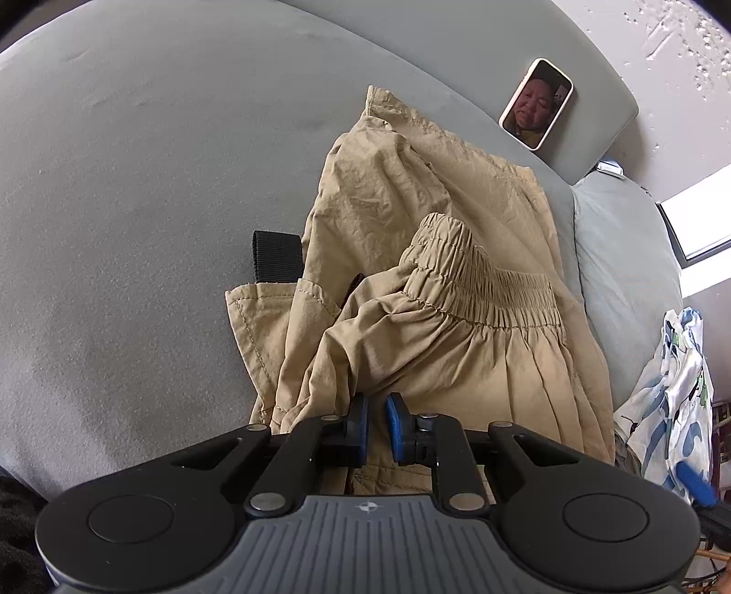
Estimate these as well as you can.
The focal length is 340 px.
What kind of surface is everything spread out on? A smooth grey, padded-looking surface
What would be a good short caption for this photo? Gripper over a crumpled tan garment
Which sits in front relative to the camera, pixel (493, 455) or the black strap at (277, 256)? pixel (493, 455)
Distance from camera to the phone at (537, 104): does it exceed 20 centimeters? yes
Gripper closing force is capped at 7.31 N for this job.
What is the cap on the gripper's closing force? 7.31 N
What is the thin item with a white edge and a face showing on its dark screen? It looks like a phone propped upright.
